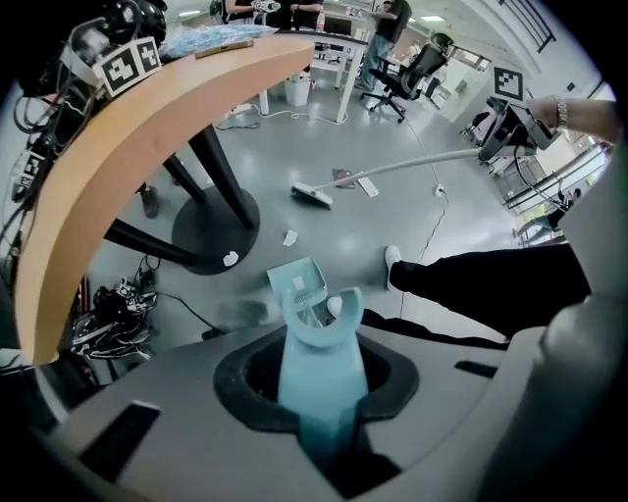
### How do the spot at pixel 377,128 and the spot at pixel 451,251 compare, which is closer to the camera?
The spot at pixel 451,251

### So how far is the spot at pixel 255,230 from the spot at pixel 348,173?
About 78.0 cm

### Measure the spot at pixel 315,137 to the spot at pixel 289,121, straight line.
About 34.6 cm

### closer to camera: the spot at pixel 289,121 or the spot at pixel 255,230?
The spot at pixel 255,230

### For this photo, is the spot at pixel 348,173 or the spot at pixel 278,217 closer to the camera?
The spot at pixel 278,217

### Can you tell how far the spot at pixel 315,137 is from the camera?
About 108.2 cm

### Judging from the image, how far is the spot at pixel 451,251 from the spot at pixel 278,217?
About 139.1 cm

